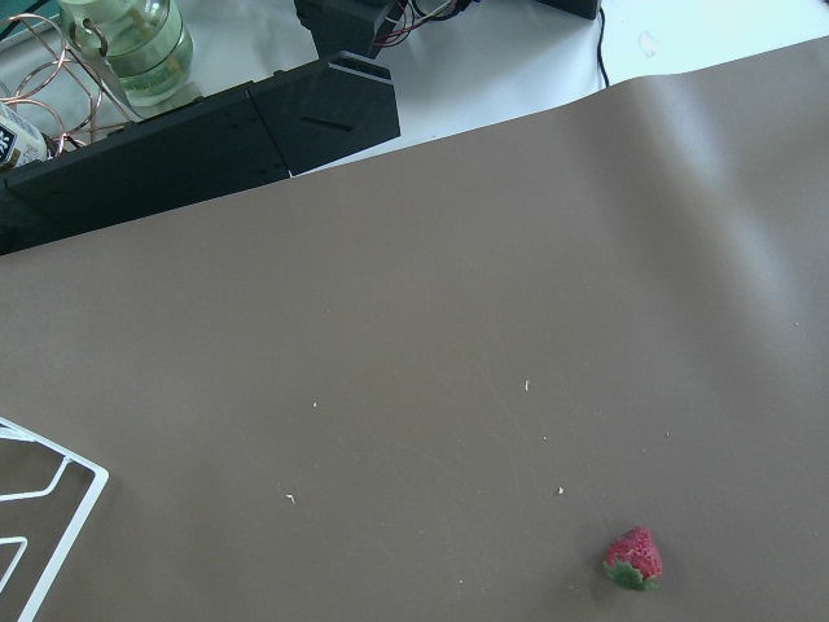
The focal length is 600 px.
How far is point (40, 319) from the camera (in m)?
0.44
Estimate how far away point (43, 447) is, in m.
0.42
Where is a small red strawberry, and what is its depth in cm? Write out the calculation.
Position in the image: (631, 564)
Opposite edges: (606, 573), (659, 552)
Size in pixels = √((659 - 606)² + (573 - 552)²) = 57 px
Real size ≈ 3.4 cm
Distance = focal length × real size / size in pixels = 600 × 3.4 / 57 = 35.8 cm
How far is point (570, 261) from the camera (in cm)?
43.3
